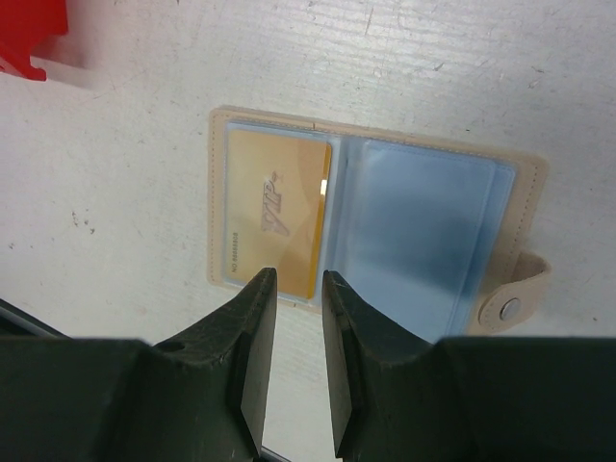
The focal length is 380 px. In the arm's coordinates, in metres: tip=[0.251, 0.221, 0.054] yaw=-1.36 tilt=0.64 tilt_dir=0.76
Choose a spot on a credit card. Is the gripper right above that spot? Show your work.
Credit card: at (280, 226)
Where the gripper would land: (335, 236)
Gap right in the picture ≈ -0.030 m
Gap up in the picture ≈ 0.001 m
Picture right, in the arm's axes = (cos(yaw), sin(yaw)) = (cos(-1.36), sin(-1.36)) = (0.209, -0.978)
Picture up, in the arm's axes = (-sin(yaw), cos(yaw)) = (0.978, 0.209)
Move = gap right × picture right + gap up × picture up = -0.030 × (0.209, -0.978) + 0.001 × (0.978, 0.209) = (-0.005, 0.030) m
New position = tip + move = (0.251, 0.221) + (-0.005, 0.030) = (0.246, 0.251) m
Length of the move = √((-0.005)² + 0.030²) = 0.030 m
Lined up (within 0.02 m)? 0.030 ≥ 0.02, so no
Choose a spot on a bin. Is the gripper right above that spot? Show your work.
Bin: at (29, 39)
Where the gripper would land: (335, 236)
Gap right in the picture ≈ -0.170 m
Gap up in the picture ≈ 0.096 m
Picture right, in the arm's axes = (cos(yaw), sin(yaw)) = (cos(-1.36), sin(-1.36)) = (0.209, -0.978)
Picture up, in the arm's axes = (-sin(yaw), cos(yaw)) = (0.978, 0.209)
Move = gap right × picture right + gap up × picture up = -0.170 × (0.209, -0.978) + 0.096 × (0.978, 0.209) = (0.058, 0.186) m
New position = tip + move = (0.251, 0.221) + (0.058, 0.186) = (0.309, 0.407) m
Length of the move = √(0.058² + 0.186²) = 0.195 m
Lined up (within 0.02 m)? 0.195 ≥ 0.02, so no
